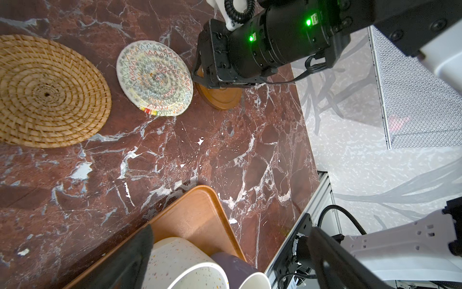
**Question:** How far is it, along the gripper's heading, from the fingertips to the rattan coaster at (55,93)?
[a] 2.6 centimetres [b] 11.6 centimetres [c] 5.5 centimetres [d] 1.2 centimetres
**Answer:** [b] 11.6 centimetres

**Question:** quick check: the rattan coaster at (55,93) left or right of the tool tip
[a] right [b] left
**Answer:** [b] left

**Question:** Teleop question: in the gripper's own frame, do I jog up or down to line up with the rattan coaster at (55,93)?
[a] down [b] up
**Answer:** [b] up

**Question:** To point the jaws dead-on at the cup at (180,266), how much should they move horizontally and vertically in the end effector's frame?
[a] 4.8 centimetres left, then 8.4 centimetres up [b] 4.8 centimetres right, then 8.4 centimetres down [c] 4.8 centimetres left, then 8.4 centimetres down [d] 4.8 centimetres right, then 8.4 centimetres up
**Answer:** [c] 4.8 centimetres left, then 8.4 centimetres down

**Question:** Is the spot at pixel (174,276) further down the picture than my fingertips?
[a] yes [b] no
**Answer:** [a] yes

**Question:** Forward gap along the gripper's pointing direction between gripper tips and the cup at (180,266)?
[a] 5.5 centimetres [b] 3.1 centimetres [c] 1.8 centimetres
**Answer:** [b] 3.1 centimetres

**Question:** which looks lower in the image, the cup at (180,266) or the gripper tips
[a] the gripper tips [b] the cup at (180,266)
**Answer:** [b] the cup at (180,266)

